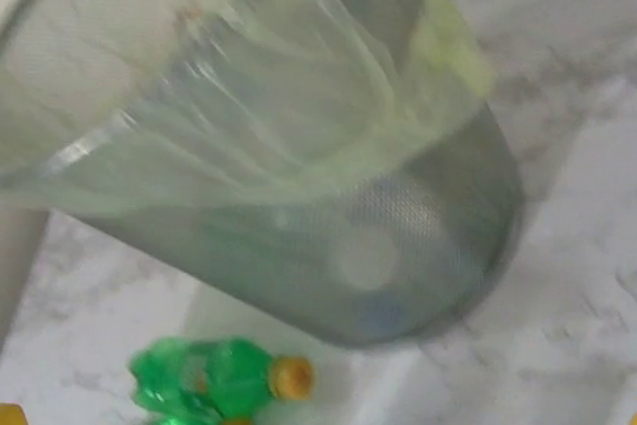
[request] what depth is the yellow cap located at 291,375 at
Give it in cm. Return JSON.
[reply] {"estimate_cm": 42.7}
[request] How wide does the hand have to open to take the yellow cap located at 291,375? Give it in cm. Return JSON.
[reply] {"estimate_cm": 3.0}
